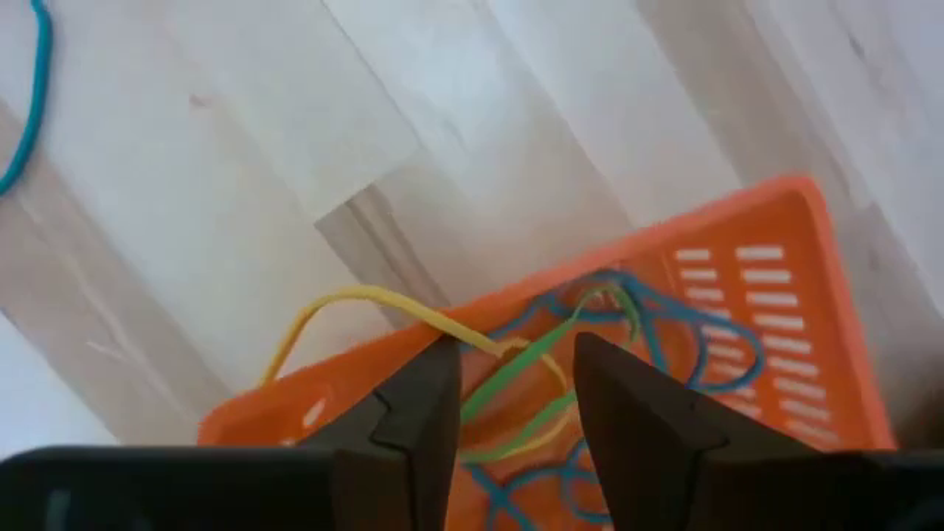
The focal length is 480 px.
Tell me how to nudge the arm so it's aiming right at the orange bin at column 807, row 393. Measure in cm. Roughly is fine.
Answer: 9 cm to the right / 3 cm down.
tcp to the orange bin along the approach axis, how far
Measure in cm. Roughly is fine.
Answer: Around 3 cm.
